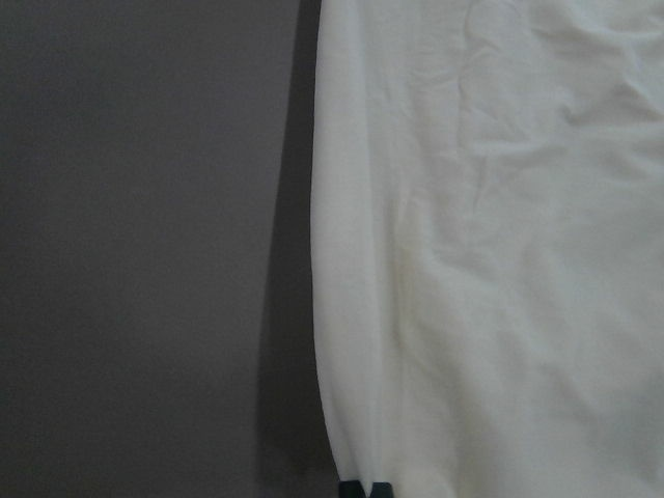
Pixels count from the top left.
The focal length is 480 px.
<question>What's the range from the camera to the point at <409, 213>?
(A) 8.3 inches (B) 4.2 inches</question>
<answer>(A) 8.3 inches</answer>
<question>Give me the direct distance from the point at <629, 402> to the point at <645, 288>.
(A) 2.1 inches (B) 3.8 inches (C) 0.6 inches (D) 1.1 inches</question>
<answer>(A) 2.1 inches</answer>
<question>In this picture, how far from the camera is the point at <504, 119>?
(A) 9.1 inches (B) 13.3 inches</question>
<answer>(A) 9.1 inches</answer>
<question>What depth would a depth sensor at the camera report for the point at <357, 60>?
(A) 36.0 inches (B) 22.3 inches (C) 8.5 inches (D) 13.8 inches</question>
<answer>(C) 8.5 inches</answer>
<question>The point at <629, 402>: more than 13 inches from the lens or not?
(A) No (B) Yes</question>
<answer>(A) No</answer>
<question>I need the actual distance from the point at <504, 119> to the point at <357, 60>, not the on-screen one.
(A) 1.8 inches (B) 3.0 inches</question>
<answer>(B) 3.0 inches</answer>
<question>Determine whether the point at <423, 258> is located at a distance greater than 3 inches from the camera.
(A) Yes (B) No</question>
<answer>(A) Yes</answer>
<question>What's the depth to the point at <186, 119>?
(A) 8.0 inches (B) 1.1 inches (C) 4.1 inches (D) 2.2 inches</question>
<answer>(A) 8.0 inches</answer>
